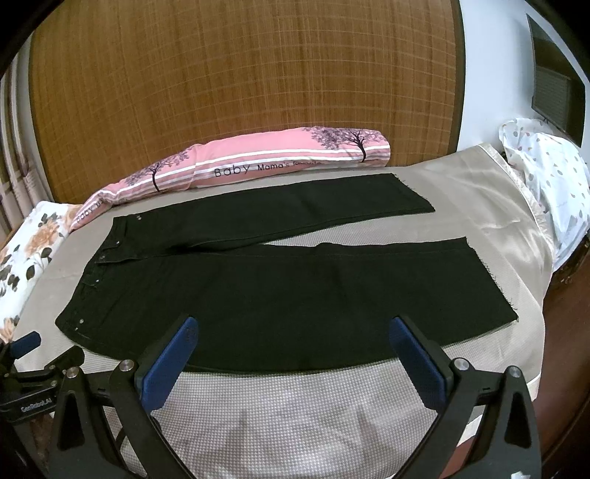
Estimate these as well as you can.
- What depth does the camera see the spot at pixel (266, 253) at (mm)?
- 355 millimeters, roughly.
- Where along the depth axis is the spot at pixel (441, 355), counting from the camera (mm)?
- Looks like 69 millimeters.
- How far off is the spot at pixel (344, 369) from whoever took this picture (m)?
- About 0.213 meters from the camera.
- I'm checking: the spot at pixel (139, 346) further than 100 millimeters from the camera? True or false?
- True.
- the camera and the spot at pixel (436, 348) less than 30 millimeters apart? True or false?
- False.
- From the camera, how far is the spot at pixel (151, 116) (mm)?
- I'd estimate 570 millimeters.
